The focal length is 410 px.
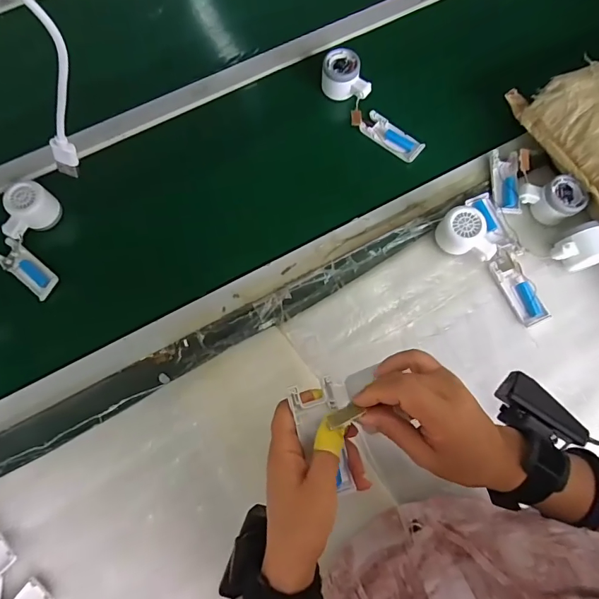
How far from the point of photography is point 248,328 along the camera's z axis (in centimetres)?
57.9

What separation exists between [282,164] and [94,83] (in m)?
0.388

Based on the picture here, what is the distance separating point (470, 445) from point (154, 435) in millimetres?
386

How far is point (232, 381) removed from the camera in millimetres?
558

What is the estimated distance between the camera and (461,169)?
0.650 meters

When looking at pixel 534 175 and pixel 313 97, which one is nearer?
pixel 534 175

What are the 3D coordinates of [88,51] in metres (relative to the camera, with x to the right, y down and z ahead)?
(-0.393, -0.463, 0.765)

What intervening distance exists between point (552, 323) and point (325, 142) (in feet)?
1.726

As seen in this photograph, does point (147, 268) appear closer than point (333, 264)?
No

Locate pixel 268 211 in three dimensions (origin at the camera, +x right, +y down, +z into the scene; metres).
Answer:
(-0.067, -0.193, 0.901)

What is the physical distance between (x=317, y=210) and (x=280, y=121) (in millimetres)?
193

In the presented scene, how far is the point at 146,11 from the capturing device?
2.525 feet

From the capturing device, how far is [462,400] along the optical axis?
30.5 cm

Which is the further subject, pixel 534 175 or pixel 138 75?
pixel 138 75

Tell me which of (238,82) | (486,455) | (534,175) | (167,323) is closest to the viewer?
(486,455)

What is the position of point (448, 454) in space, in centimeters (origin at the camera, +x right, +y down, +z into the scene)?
(10.8, 11.2, 29.6)

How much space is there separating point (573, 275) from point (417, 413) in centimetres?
44.7

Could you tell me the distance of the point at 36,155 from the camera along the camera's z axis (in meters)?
0.636

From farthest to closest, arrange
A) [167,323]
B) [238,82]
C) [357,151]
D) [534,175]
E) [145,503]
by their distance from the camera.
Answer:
[357,151], [238,82], [534,175], [167,323], [145,503]

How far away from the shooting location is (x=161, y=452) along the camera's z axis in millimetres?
516

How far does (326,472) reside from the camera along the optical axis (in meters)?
0.304

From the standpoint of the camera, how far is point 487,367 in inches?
22.42

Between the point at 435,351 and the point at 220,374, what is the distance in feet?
0.982
